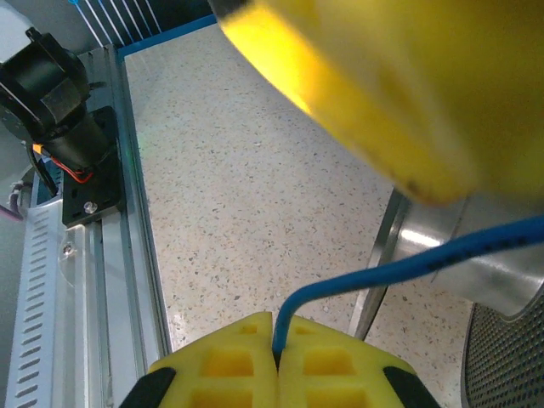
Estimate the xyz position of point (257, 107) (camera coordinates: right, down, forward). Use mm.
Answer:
(-20, -130, 432)

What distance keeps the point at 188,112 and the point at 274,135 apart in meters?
0.137

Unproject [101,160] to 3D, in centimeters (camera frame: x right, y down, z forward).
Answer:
(-20.3, -5.6, 39.2)

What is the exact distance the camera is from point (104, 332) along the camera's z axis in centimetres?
29.0

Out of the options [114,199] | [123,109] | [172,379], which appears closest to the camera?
[172,379]

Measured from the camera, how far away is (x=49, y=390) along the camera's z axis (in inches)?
10.55

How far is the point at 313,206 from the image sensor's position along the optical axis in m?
0.328

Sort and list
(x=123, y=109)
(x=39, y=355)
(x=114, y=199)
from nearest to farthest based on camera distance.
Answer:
(x=39, y=355), (x=114, y=199), (x=123, y=109)

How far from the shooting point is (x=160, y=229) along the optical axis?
0.345 m

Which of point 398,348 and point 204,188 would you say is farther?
point 204,188

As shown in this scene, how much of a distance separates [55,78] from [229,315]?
270 mm

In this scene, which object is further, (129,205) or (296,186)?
(129,205)

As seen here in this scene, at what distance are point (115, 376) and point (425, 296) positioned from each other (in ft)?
0.842

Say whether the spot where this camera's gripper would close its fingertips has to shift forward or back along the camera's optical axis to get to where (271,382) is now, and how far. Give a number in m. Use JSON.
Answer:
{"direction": "back", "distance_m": 0.034}

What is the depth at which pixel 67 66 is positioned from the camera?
31.3 cm

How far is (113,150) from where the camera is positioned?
41.4 centimetres

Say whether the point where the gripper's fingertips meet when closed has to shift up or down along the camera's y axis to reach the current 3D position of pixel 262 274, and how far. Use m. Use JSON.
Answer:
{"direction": "down", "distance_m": 0.025}

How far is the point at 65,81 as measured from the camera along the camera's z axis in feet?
1.027

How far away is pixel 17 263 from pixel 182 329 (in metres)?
0.214

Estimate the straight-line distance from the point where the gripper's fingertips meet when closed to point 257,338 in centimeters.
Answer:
1.9

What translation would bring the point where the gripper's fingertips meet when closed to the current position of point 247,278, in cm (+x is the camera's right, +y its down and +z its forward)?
(-2.4, 2.8, 20.3)

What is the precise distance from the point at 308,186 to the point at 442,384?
0.202 meters

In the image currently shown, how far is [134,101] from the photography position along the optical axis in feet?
1.612

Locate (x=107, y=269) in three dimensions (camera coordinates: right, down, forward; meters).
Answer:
(-0.164, 0.061, 0.328)

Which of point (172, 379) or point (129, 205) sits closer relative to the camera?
point (172, 379)

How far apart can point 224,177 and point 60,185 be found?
0.213 m

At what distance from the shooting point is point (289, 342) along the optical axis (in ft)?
0.239
